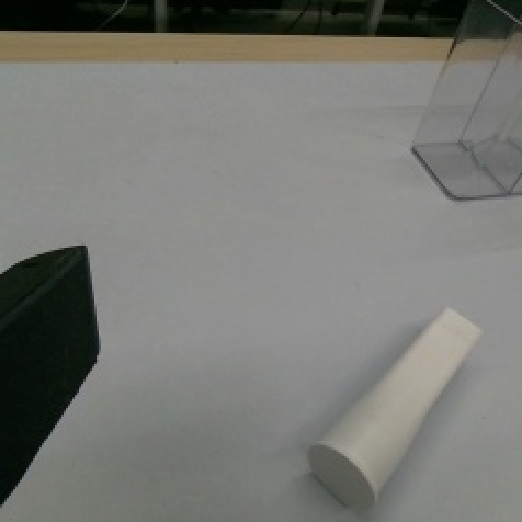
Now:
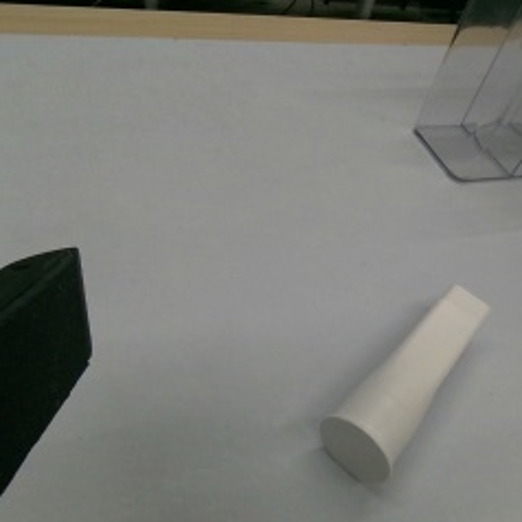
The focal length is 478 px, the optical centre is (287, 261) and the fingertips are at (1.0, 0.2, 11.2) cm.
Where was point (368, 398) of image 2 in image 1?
[354, 425]
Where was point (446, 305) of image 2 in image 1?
[436, 329]
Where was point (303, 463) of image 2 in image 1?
[292, 489]
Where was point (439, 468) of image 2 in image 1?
[428, 493]
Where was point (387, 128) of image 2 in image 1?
[384, 147]
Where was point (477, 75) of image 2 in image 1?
[474, 91]
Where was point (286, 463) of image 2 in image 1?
[275, 489]
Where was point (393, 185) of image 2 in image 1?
[389, 205]
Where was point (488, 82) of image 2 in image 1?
[485, 97]
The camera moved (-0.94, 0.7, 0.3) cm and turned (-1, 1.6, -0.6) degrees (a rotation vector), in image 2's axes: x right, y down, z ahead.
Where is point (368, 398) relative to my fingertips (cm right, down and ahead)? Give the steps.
Match in image 1: (354, 425)
Lens distortion: small
Corrected for the turn = (354, 425) rotated by (1, -1.6, 0.6) degrees = (338, 416)
Disparity in x = 338 − 368 = -30 px
Pixels from centre = 338 − 287 = 51 px
Depth = (focal length × move right − pixels from centre × move ahead) / disparity = (478 × (-0.94) − 51 × 0.3) / (-30) = (-449.32 − 15.3) / (-30) = -464.62 / (-30) = 15.5 cm
Right of the camera = (x − centre x) × depth / focal length = (368 − 287) × 15.5 / 478 = 2.6 cm
Down from the camera = (y − centre y) × depth / focal length = (398 − 261) × 15.5 / 478 = 4.4 cm
From the fingertips = (right, down, depth) − fingertips = (2.6, 4.4, 15.5) − (1.0, 0.2, 11.2) = (1.6, 4.2, 4.3) cm
Between the fingers? no
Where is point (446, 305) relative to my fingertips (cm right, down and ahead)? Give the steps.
Match in image 1: (436, 329)
Lens distortion: small
Corrected for the turn = (436, 329) rotated by (1, -1.6, 0.6) degrees = (420, 321)
Disparity in x = 420 − 446 = -26 px
Pixels from centre = 420 − 287 = 133 px
Depth = (focal length × move right − pixels from centre × move ahead) / disparity = (478 × (-0.94) − 133 × 0.3) / (-26) = (-449.32 − 39.9) / (-26) = -489.22 / (-26) = 18.8 cm
Right of the camera = (x − centre x) × depth / focal length = (446 − 287) × 18.8 / 478 = 6.3 cm
Down from the camera = (y − centre y) × depth / focal length = (305 − 261) × 18.8 / 478 = 1.7 cm
From the fingertips = (right, down, depth) − fingertips = (6.3, 1.7, 18.8) − (1.0, 0.2, 11.2) = (5.3, 1.5, 7.6) cm
Between the fingers? no
